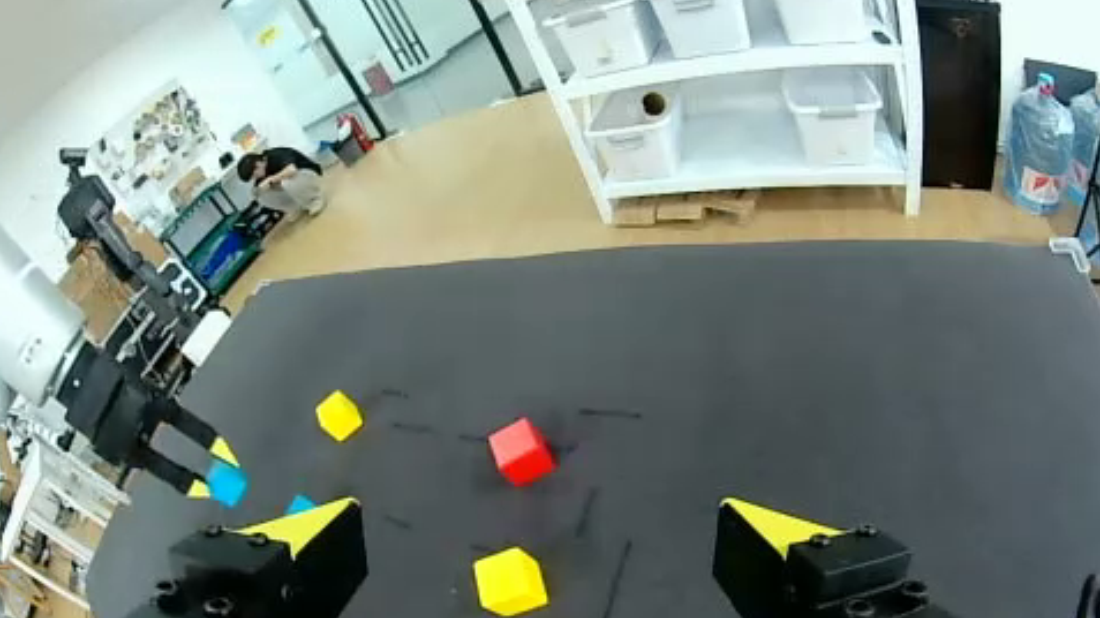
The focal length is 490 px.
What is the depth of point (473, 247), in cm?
211.5
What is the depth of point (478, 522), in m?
0.321
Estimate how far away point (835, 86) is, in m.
1.273
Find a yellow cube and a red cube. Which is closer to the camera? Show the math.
Yellow cube: at (508, 577), depth ≈ 25.2 cm
Red cube: at (524, 457), depth ≈ 31.2 cm
Comparison: 25.2 < 31.2
Answer: yellow cube
